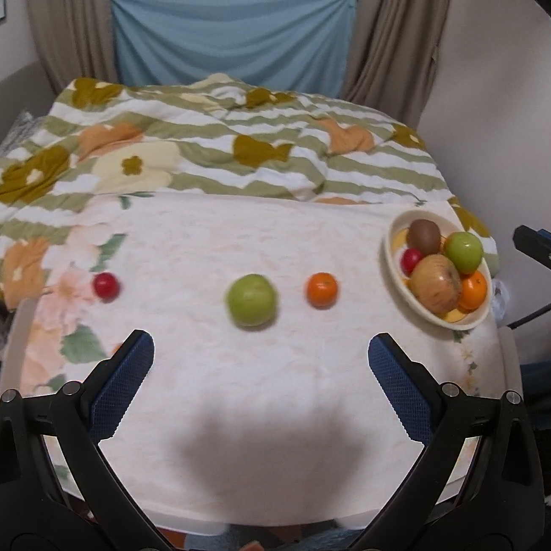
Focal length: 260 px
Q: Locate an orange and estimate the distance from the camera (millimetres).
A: x=321, y=289, 270 mm
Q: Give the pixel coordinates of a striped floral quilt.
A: x=201, y=140
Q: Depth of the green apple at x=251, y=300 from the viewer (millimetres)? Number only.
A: 244
